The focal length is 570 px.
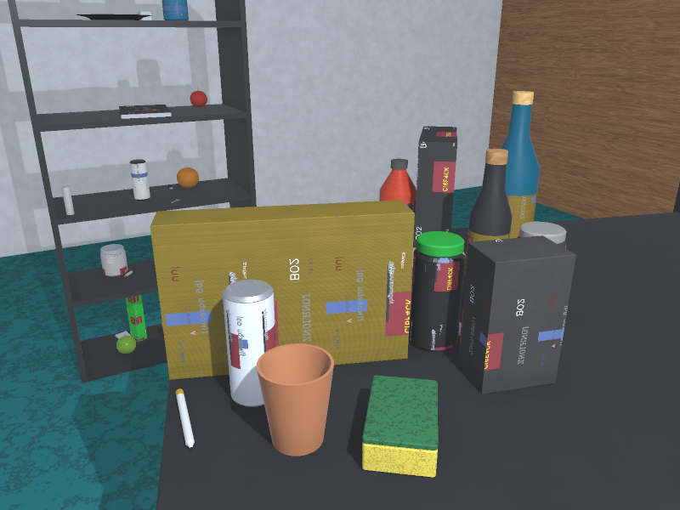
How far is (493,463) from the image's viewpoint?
0.55m

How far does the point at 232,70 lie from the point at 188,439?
166.4 cm

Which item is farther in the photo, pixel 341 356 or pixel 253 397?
pixel 341 356

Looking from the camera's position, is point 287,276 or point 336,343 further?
point 336,343

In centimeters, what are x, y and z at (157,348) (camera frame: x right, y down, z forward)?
(-69.0, 35.6, 215.8)

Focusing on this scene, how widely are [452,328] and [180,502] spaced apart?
0.38 meters

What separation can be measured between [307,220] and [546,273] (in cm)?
26.6

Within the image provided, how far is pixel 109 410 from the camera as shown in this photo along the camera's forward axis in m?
1.83

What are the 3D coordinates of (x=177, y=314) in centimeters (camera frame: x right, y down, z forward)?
(-18.5, 6.7, 64.8)

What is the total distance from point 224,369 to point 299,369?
0.14 metres

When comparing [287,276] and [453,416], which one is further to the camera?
[287,276]

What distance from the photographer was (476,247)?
63.2 cm

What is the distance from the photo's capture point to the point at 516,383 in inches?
25.86

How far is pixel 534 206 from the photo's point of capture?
2.948 ft

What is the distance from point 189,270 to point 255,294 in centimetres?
9.5

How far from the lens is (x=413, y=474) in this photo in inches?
20.85

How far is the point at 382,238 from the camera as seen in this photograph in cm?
65.6

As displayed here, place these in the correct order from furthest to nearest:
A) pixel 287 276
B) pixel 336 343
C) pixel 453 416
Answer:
pixel 336 343, pixel 287 276, pixel 453 416

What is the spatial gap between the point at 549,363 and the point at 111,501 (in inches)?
50.37

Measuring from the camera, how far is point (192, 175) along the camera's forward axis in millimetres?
2092

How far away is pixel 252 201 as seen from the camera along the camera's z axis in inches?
80.79

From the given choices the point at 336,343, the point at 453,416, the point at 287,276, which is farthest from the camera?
the point at 336,343

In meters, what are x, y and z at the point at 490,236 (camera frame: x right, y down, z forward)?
(0.215, -0.026, 0.811)
